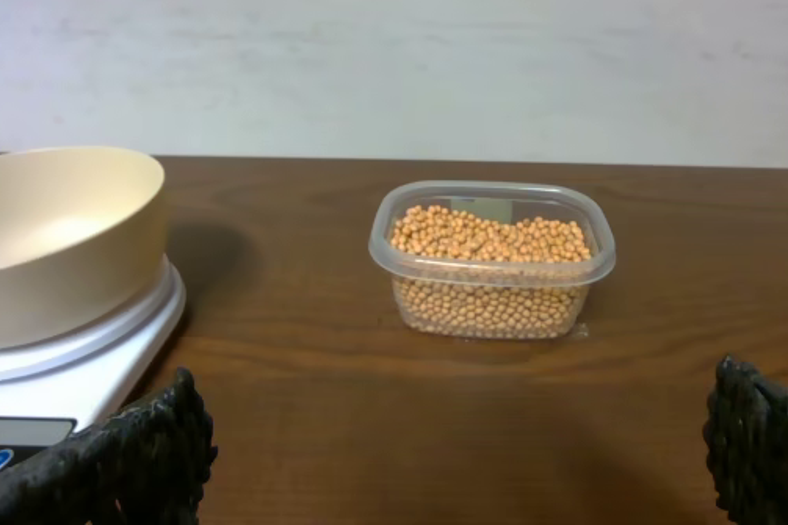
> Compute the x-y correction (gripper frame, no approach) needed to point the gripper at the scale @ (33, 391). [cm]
23.3 cm to the left and 12.3 cm down
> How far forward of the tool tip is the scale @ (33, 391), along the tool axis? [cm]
approx. 14.8 cm
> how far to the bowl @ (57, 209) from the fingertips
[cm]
approx. 39.7 cm
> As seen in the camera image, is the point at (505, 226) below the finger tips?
no
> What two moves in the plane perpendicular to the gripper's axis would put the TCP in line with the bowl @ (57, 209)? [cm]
28.6 cm to the left and 6.0 cm down
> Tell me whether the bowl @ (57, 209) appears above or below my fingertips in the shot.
above
